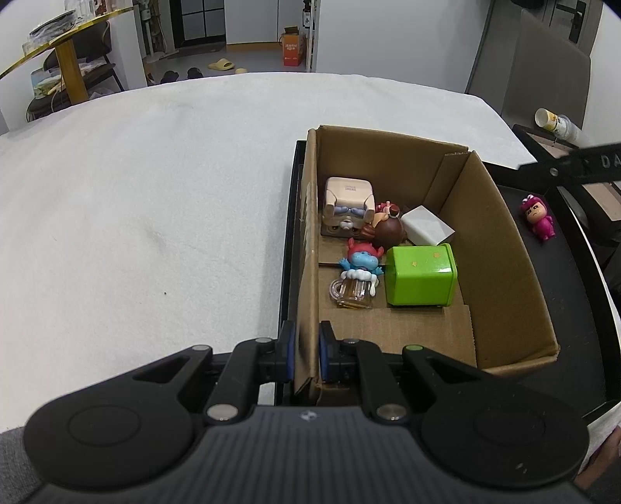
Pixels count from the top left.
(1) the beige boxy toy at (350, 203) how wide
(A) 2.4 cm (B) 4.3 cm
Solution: (B)
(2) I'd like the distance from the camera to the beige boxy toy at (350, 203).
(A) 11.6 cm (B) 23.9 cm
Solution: (B)
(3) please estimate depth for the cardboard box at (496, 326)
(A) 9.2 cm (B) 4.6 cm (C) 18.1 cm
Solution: (C)
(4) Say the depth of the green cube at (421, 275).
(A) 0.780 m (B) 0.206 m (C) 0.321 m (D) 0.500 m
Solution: (B)
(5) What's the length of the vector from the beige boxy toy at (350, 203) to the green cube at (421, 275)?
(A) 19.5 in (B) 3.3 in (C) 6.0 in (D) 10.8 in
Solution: (B)
